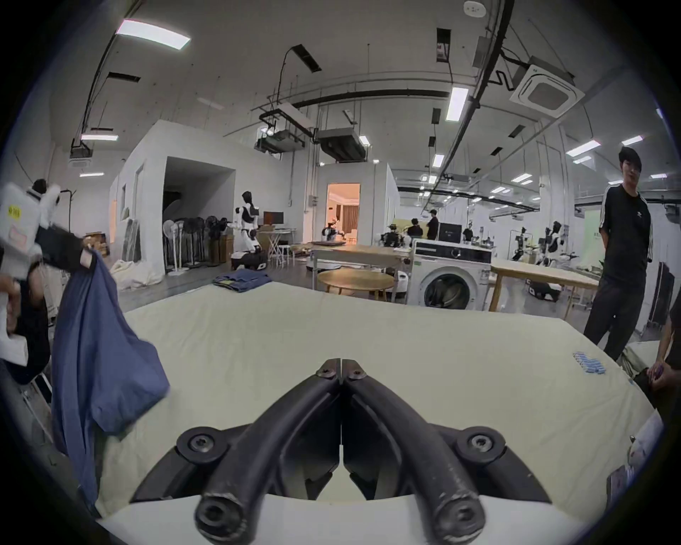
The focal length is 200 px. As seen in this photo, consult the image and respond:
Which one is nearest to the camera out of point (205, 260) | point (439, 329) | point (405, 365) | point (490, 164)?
point (405, 365)

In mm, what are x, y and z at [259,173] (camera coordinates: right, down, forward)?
(-2273, -2790, 4937)

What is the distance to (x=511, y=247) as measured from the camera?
17.191 feet

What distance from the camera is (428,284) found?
52.72 inches

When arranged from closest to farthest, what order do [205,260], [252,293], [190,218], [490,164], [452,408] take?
[452,408], [252,293], [190,218], [205,260], [490,164]

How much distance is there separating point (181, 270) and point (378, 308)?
13.716ft

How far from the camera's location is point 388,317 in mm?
763

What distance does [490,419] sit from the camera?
25.4 centimetres

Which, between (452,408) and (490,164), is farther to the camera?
(490,164)

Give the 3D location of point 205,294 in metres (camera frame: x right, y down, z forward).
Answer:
(-0.636, 0.103, 0.812)

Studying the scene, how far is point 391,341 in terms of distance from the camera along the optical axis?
586 millimetres

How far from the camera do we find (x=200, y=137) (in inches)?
117.52

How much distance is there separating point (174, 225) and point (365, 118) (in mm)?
6891

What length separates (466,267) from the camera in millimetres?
1213

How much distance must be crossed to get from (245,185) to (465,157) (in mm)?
8489

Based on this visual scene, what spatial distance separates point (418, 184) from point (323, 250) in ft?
26.585

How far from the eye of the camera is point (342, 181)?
6.187 m

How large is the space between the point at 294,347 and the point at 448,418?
416 mm

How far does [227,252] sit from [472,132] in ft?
29.878

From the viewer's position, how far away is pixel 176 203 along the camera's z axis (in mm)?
4325

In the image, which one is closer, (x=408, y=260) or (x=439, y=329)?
(x=439, y=329)

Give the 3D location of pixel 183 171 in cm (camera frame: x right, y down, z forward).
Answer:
(-379.2, -246.0, 350.6)

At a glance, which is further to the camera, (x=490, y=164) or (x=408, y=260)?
(x=490, y=164)
